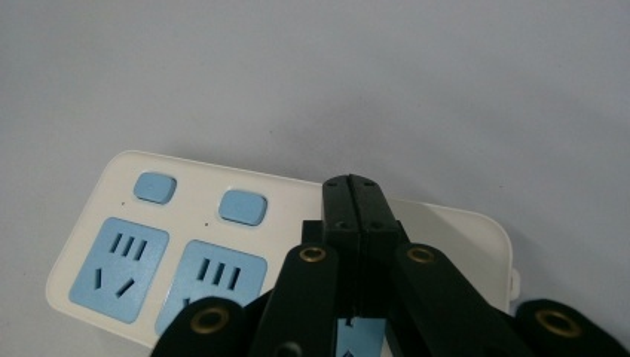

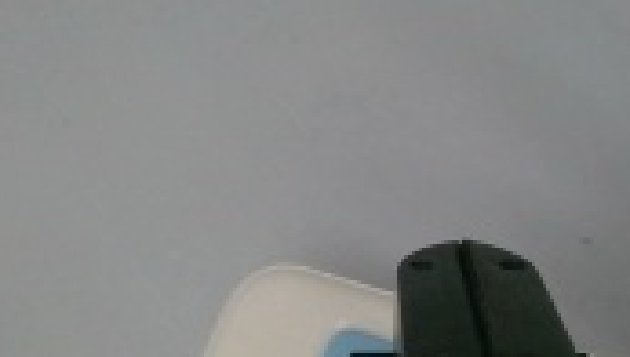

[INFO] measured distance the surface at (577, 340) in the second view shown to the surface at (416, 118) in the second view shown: 67 mm
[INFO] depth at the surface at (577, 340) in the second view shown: 161 mm
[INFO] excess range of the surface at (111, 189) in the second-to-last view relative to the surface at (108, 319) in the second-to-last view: 22 mm
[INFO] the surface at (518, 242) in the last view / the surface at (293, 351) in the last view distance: 60 mm
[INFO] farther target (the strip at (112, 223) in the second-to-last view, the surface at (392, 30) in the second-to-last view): The surface at (392, 30) in the second-to-last view
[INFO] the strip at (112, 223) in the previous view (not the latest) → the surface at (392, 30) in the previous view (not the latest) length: 166 mm
